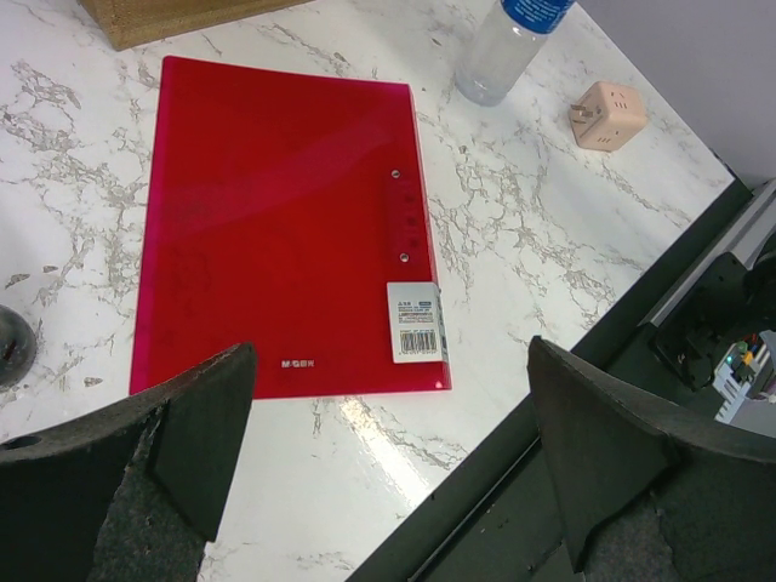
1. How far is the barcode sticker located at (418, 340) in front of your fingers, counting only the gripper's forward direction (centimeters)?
14.3 cm.
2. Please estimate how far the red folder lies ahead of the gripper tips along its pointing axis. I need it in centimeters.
Around 22.7 cm forward.
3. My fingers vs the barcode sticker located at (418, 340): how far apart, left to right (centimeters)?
I'd say 2.2 cm to the right.
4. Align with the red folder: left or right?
The answer is left.
